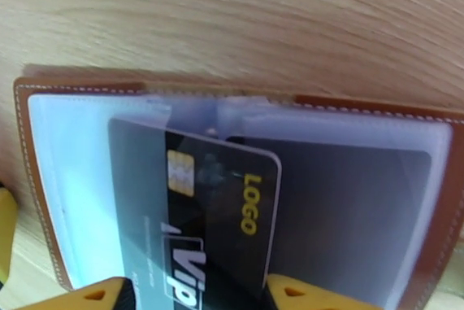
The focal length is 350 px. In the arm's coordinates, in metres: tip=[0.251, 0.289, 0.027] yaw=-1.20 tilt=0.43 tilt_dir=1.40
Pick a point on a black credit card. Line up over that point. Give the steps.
Black credit card: at (203, 232)
Where the gripper would land: (200, 285)
Offset right in the picture ~ 0.000 m
Offset up in the picture ~ 0.020 m
Picture right, in the arm's axes = (cos(yaw), sin(yaw)) = (cos(-1.20), sin(-1.20)) = (0.362, -0.932)
Picture up, in the arm's axes = (-sin(yaw), cos(yaw)) = (0.932, 0.362)
Move = offset right * picture right + offset up * picture up = 0.000 * (0.362, -0.932) + 0.020 * (0.932, 0.362) = (0.019, 0.007) m
Target = tip + move = (0.251, 0.289) + (0.019, 0.007) = (0.270, 0.296) m
Distance to move = sqrt(0.019**2 + 0.007**2) = 0.02025 m
Lined up already (within 0.02 m)? 0.02025 >= 0.02, so no
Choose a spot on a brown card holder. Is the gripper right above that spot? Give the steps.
Brown card holder: at (463, 191)
Where the gripper would land: (200, 285)
Offset right in the picture ~ 0.077 m
Offset up in the picture ~ 0.031 m
Picture right, in the arm's axes = (cos(yaw), sin(yaw)) = (cos(-1.20), sin(-1.20)) = (0.362, -0.932)
Picture up, in the arm's axes = (-sin(yaw), cos(yaw)) = (0.932, 0.362)
Move = offset right * picture right + offset up * picture up = 0.077 * (0.362, -0.932) + 0.031 * (0.932, 0.362) = (0.057, -0.061) m
Target = tip + move = (0.251, 0.289) + (0.057, -0.061) = (0.308, 0.228) m
Distance to move = sqrt(0.057**2 + (-0.061)**2) = 0.083 m
Lined up (within 0.02 m)? 0.083 >= 0.02, so no
